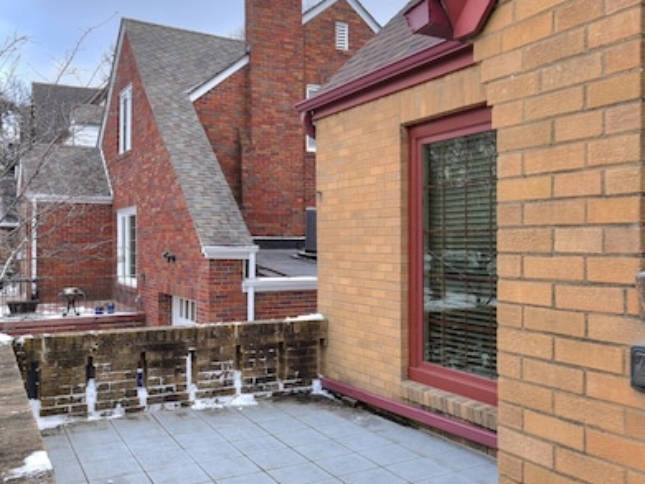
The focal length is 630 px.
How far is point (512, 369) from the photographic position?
7.40 ft

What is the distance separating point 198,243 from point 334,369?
4.93 metres

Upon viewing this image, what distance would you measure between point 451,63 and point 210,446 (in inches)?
140

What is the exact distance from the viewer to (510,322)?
2263 mm

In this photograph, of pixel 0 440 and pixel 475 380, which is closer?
pixel 0 440

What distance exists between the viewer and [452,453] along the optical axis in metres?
4.83

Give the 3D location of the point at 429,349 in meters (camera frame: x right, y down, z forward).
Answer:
(0.92, 0.91, 5.38)

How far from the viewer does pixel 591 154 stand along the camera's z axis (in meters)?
1.91

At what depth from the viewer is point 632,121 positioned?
1.78 meters

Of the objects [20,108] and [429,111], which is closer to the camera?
[429,111]

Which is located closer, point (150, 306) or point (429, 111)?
point (429, 111)

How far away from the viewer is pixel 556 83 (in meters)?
2.04

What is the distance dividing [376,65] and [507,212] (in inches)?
148

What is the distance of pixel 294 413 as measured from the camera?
6.01 metres

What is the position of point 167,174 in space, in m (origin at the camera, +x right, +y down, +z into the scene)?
(-2.98, -1.31, 12.27)

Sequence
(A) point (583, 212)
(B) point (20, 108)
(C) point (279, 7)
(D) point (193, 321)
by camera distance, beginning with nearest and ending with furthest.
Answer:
(A) point (583, 212), (B) point (20, 108), (D) point (193, 321), (C) point (279, 7)

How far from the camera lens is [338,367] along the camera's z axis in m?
6.52

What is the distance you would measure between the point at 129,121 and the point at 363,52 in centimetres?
991

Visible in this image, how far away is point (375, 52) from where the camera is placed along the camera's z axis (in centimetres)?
627

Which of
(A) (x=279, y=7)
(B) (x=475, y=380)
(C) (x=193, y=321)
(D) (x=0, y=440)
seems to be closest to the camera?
(D) (x=0, y=440)

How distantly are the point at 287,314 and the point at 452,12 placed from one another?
28.4ft

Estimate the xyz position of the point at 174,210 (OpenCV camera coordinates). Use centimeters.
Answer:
(-278, -60, 1198)

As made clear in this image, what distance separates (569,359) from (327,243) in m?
4.73
